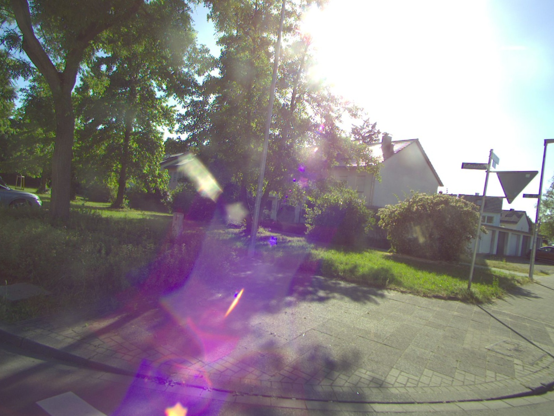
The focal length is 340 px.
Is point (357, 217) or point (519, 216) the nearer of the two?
point (357, 217)

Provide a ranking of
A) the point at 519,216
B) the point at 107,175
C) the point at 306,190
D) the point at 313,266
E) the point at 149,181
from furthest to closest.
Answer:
1. the point at 519,216
2. the point at 107,175
3. the point at 149,181
4. the point at 306,190
5. the point at 313,266

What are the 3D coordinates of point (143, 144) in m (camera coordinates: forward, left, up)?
(24.01, 9.32, 4.24)

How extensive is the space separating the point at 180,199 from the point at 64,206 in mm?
16870

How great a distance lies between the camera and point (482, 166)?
26.9 ft

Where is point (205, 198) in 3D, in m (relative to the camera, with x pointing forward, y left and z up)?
(23.24, 4.88, 0.64)

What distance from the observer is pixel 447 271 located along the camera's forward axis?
12172 mm

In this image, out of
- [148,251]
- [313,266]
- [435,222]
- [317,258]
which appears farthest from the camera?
[435,222]

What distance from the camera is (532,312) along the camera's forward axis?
762 centimetres

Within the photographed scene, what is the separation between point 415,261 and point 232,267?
9498 mm

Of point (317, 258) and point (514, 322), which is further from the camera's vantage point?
point (317, 258)

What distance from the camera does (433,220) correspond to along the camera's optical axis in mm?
14396

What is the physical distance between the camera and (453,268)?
13121 mm

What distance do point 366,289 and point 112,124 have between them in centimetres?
2148

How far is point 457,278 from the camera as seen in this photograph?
10.2 metres

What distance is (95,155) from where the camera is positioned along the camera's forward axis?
82.2 feet

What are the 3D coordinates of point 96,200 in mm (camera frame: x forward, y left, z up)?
(39444, 20829, 845)

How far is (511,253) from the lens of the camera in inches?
1344

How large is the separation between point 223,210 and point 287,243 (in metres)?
11.5

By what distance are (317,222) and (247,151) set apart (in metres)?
5.39

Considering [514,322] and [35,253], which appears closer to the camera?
[35,253]

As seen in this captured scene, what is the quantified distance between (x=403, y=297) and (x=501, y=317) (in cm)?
187

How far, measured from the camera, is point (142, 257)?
5388 millimetres
